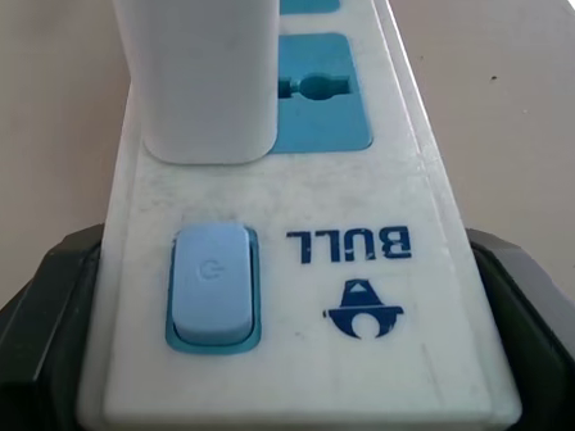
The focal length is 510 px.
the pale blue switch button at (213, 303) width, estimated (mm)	11
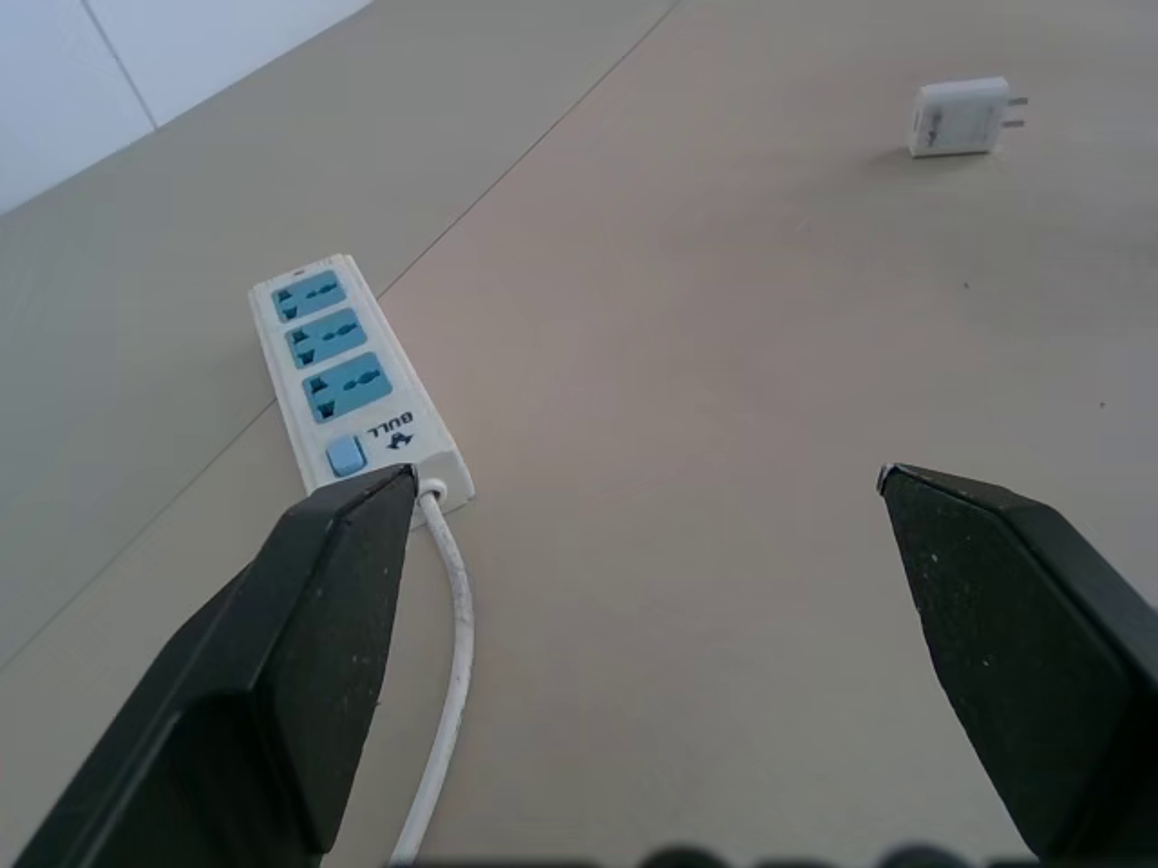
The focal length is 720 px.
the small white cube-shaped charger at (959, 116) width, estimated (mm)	47
